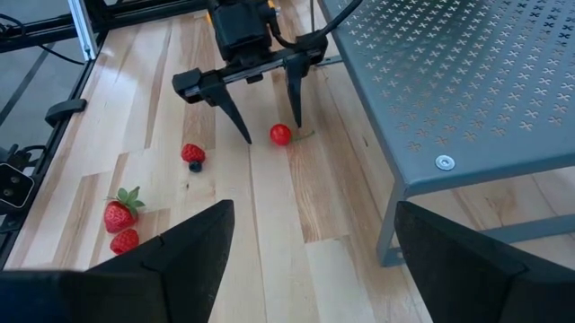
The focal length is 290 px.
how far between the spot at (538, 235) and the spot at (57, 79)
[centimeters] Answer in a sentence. The straight-line distance between the spot at (538, 235) and the spot at (57, 79) is 72 cm.
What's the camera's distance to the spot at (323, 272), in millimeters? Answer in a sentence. The z-distance from the camera to the spot at (323, 272) is 255 mm.
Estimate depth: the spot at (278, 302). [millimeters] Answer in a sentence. In this image, the depth of the spot at (278, 302) is roughly 245 mm.
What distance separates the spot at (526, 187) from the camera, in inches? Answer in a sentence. Looking through the camera, the spot at (526, 187) is about 11 in away.
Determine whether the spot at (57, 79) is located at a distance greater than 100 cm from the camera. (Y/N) N
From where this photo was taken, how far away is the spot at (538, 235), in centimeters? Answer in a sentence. Measured from the camera, the spot at (538, 235) is 25 cm away.
